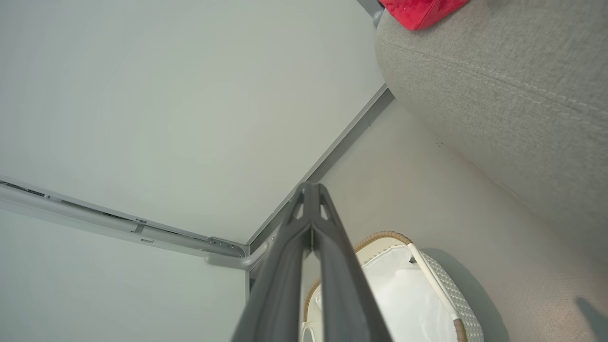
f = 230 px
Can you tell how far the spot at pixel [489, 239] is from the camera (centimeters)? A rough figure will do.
40 centimeters

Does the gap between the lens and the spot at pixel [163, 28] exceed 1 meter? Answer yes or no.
No

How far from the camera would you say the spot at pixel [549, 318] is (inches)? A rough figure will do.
12 inches

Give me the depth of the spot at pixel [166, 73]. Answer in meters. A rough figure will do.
0.57 meters

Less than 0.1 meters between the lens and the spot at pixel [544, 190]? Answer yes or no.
No

